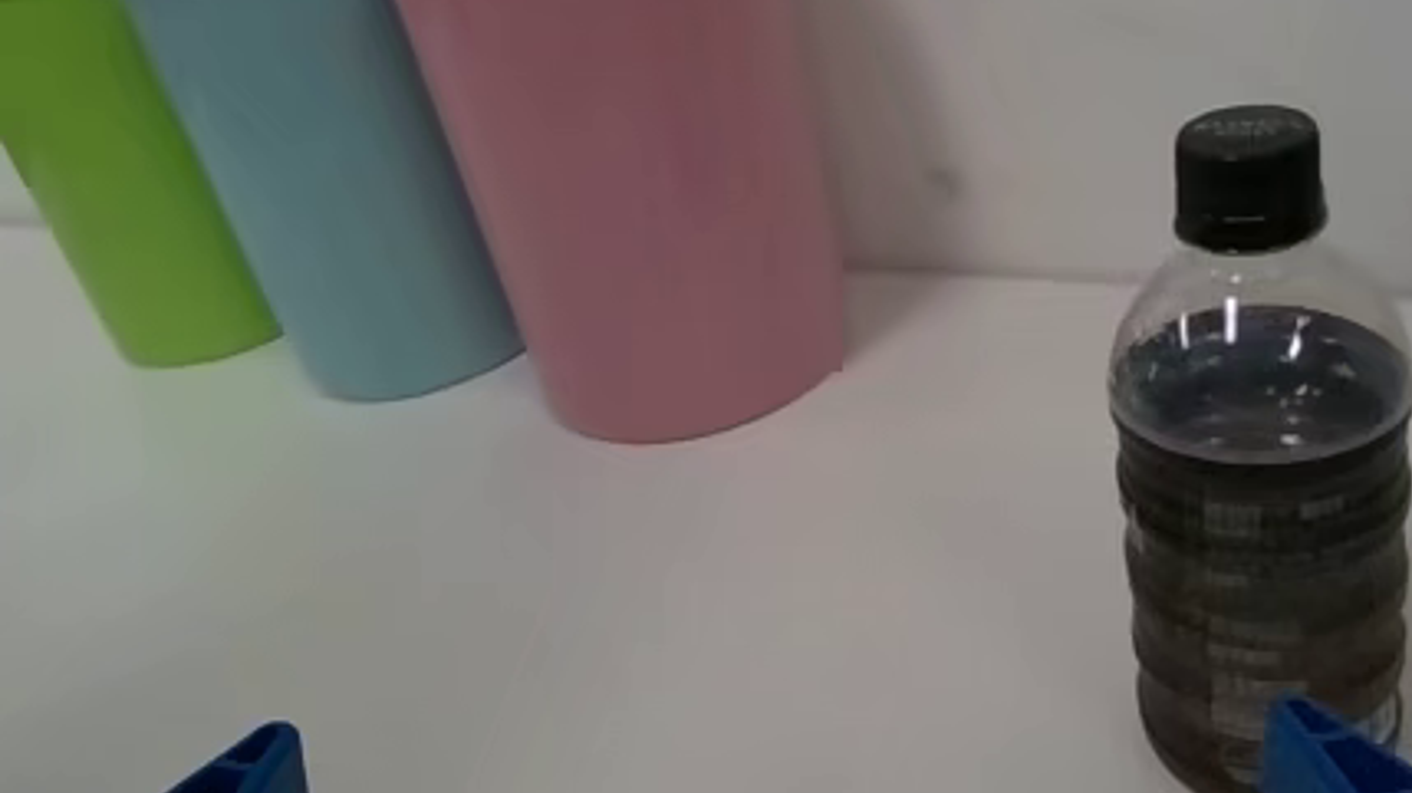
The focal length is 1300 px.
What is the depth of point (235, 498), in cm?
59.8
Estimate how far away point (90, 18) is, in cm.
63.1
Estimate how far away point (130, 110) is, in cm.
65.7
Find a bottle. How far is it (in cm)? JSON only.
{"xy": [1258, 472], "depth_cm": 28.4}
